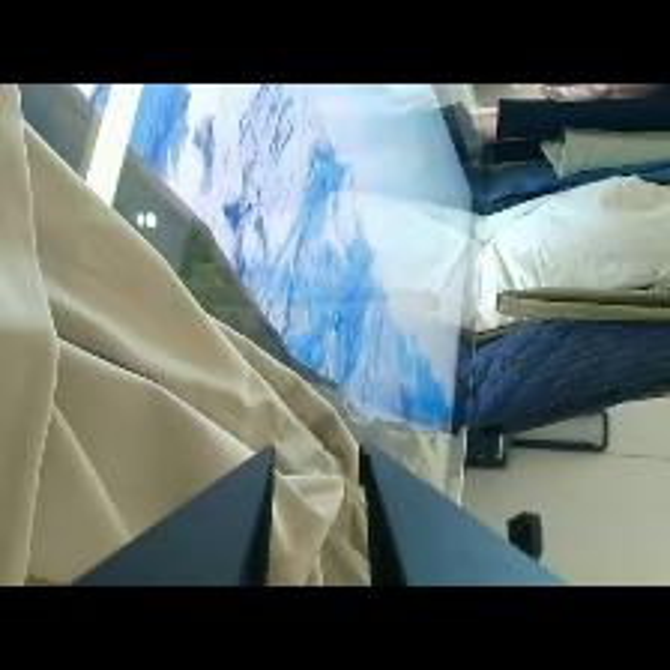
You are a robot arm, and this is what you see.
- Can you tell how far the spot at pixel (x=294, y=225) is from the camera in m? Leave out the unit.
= 0.64
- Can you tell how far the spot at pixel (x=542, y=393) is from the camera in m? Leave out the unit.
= 1.14
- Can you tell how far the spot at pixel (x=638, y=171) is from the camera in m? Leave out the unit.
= 1.22
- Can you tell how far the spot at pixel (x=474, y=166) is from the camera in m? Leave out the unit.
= 1.32
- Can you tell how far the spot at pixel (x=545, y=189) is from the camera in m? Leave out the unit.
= 1.29
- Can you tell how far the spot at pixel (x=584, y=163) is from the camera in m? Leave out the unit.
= 1.26
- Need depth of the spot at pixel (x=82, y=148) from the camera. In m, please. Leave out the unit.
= 0.40
